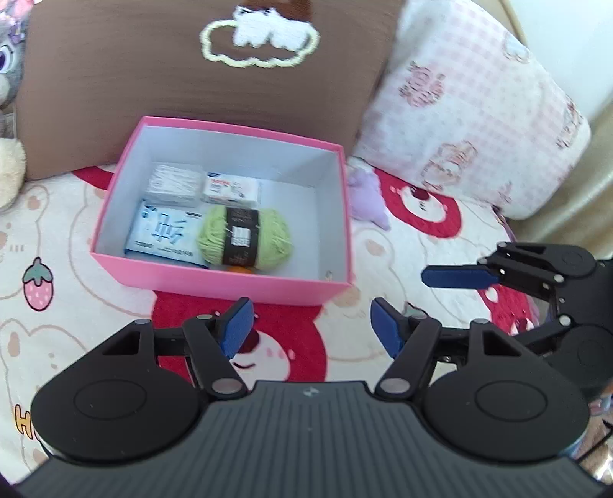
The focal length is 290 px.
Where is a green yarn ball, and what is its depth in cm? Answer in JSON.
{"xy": [245, 239], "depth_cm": 32.7}
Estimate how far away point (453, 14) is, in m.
0.29
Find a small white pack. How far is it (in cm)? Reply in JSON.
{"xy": [232, 190], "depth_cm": 40.6}
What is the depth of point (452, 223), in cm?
55.5
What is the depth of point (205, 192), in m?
0.39
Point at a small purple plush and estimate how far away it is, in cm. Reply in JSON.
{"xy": [368, 199], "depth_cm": 46.1}
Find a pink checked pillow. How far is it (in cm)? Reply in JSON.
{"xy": [471, 123], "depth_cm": 44.2}
